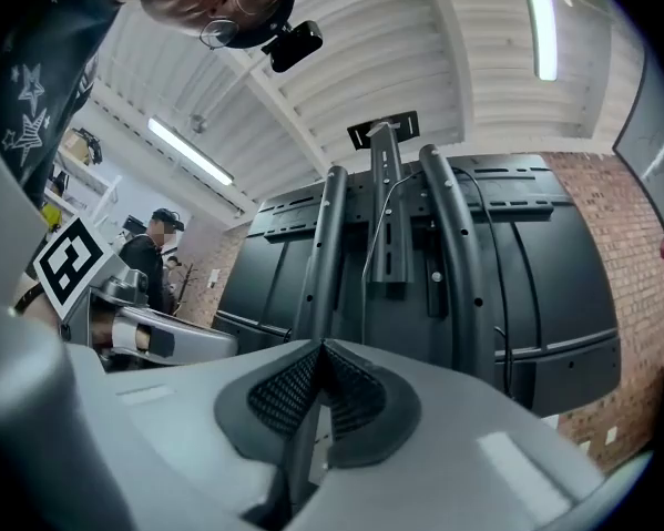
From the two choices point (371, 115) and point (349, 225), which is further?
point (371, 115)

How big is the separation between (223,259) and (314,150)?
1.972m

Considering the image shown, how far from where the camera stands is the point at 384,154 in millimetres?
368

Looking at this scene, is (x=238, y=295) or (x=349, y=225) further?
(x=238, y=295)

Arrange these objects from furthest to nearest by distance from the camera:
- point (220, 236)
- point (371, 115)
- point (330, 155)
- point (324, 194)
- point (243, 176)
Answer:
point (220, 236) > point (243, 176) > point (330, 155) > point (371, 115) > point (324, 194)

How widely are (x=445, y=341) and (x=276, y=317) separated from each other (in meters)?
0.362

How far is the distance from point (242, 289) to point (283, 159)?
181.1 centimetres

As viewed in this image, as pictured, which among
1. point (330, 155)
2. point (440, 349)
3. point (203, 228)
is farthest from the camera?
point (203, 228)

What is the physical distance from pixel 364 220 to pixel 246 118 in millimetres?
1903

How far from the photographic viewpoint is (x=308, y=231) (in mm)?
375

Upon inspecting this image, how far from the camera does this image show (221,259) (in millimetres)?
2275

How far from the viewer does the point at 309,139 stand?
1.396m

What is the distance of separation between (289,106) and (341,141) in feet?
1.993

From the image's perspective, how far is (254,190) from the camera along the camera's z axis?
2243 mm

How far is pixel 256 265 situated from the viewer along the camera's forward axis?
1.733 feet

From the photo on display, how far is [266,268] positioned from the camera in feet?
1.635

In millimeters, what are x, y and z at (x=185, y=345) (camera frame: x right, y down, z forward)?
(-113, 64, 98)

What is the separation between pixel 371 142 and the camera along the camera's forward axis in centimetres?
41.2

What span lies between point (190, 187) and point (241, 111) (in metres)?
1.523

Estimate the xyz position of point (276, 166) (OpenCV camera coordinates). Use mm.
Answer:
(-682, -1221, 1821)

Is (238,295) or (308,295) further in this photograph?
(238,295)

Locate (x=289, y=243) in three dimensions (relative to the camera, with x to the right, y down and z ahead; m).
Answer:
(-0.129, -0.068, 0.500)

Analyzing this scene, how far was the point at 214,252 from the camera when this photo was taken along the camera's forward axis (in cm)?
252.2
